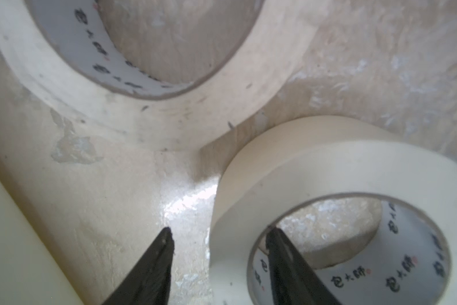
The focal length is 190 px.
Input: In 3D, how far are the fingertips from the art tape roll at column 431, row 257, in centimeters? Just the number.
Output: 9.1
